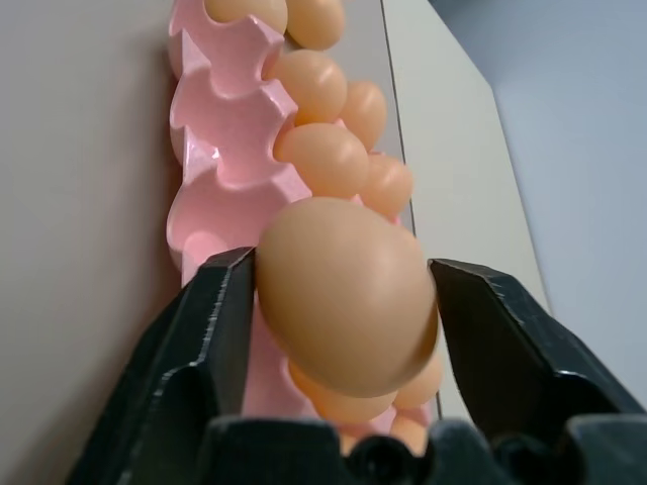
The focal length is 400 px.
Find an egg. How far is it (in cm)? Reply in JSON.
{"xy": [345, 285], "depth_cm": 8.3}
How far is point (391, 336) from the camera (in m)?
0.082
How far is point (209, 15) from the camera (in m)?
0.184
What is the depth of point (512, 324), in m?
0.067
